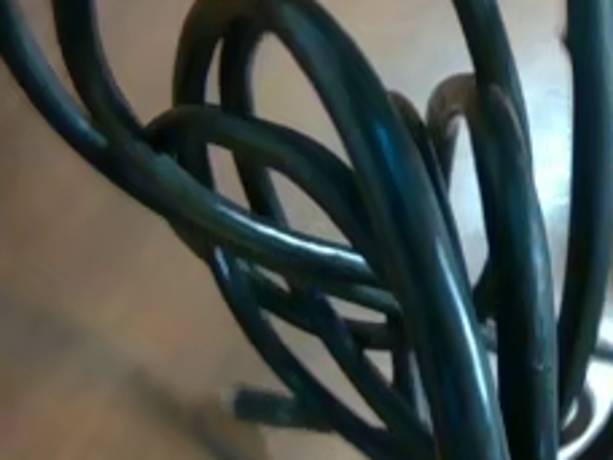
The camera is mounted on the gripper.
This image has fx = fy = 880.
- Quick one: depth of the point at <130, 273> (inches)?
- Estimated at 13.7 inches.
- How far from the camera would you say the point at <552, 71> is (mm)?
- It's about 432 millimetres away.
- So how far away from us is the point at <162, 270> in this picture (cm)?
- Its depth is about 35.1 centimetres.
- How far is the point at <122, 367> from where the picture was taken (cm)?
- Close to 33.6 centimetres.
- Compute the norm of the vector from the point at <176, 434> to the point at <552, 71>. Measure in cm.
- It comes to 24.9 centimetres.
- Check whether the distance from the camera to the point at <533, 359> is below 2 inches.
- No
